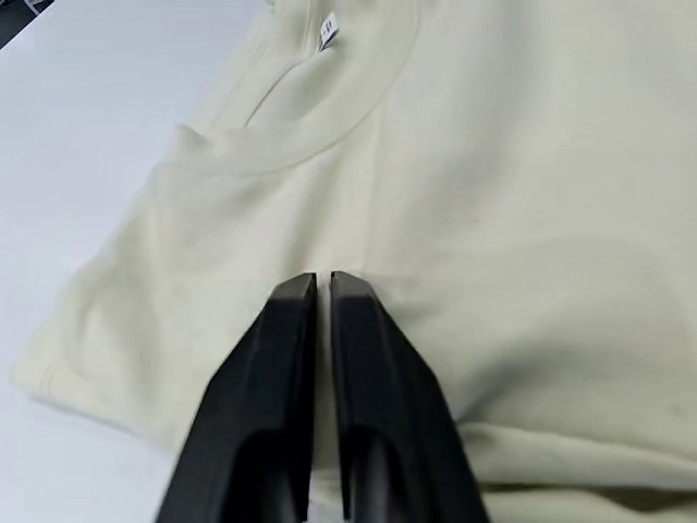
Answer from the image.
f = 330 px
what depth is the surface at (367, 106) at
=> 5 inches.
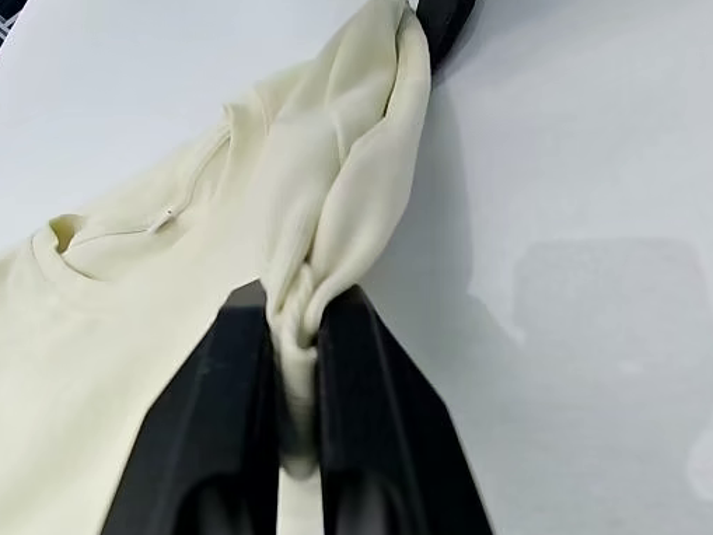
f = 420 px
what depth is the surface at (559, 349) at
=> 5 inches.
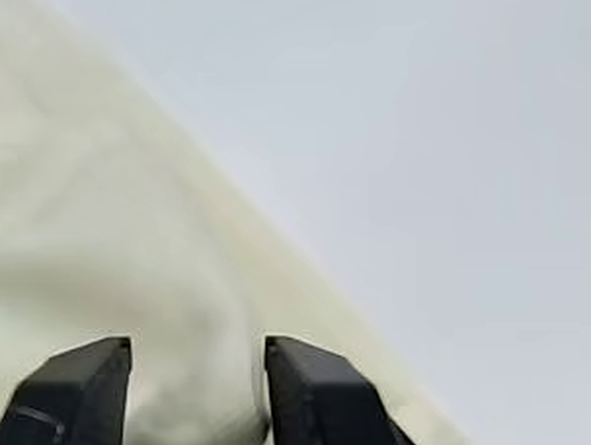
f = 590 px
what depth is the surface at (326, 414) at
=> 3 inches.
